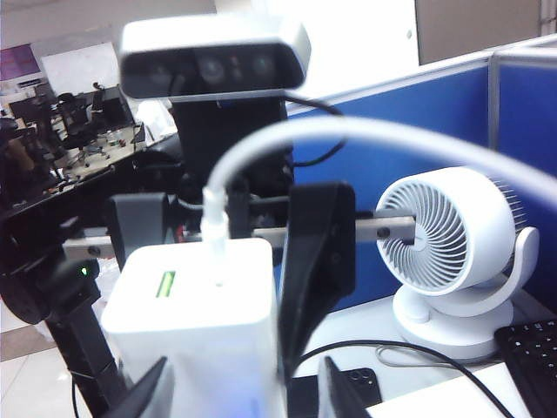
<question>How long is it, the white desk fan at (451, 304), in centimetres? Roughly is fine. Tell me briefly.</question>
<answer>30 centimeters end to end.</answer>
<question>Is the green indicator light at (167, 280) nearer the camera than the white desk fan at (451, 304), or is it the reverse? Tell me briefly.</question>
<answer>Should be the green indicator light.</answer>
